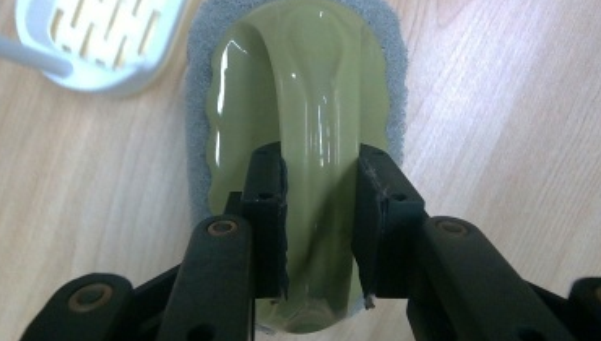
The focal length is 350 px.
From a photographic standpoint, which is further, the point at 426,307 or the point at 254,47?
the point at 254,47

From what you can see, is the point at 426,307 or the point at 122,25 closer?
the point at 426,307

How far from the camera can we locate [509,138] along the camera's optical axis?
17.2 cm

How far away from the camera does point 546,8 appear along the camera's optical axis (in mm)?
167

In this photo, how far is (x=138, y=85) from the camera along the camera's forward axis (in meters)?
0.159

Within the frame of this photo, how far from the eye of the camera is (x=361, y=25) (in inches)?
4.19

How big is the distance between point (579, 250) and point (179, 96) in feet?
0.688

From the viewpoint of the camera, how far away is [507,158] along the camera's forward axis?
0.173 m

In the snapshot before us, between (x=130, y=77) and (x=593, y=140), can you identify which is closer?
(x=130, y=77)

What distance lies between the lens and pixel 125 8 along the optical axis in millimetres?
158

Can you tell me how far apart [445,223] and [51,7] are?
18.8cm

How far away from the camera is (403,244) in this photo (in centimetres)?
8.0

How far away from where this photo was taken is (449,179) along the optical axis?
0.573 ft

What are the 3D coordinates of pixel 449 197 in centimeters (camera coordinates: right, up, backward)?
(7.2, -1.3, -17.5)

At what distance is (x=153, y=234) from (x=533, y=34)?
21.0cm

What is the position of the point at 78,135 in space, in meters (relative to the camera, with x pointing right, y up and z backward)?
(-0.115, 0.018, -0.175)

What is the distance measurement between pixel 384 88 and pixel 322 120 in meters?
0.035
